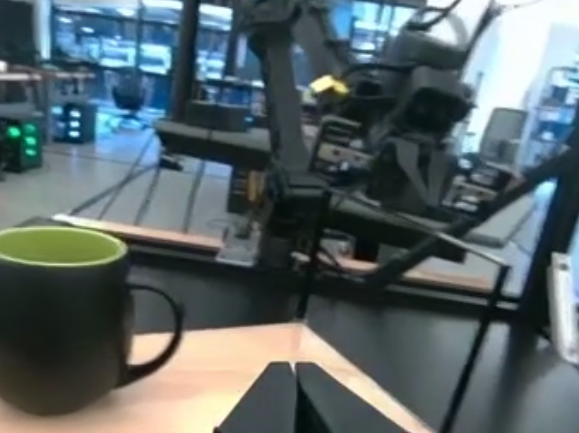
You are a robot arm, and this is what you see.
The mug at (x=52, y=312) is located 242mm from the end effector's fingertips.
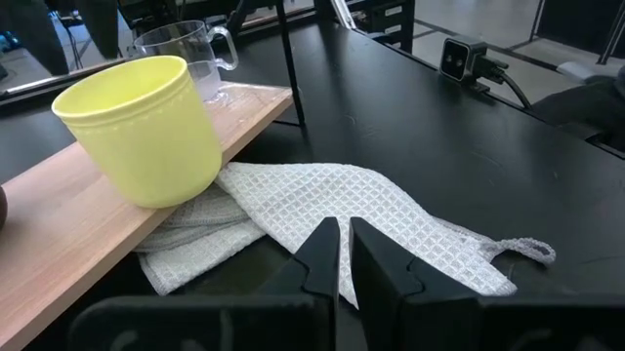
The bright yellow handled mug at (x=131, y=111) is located 161mm from the end effector's fingertips.
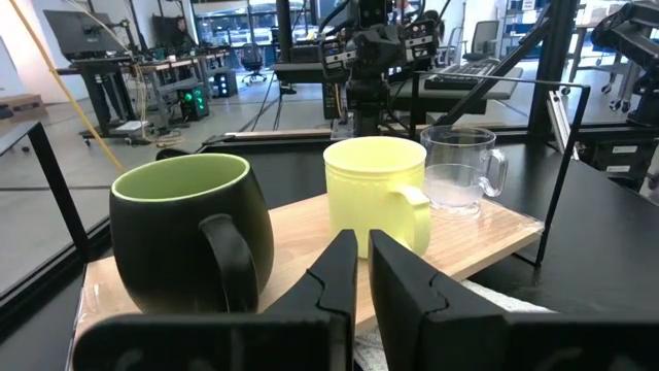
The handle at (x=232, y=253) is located 91mm from the end effector's fingertips.
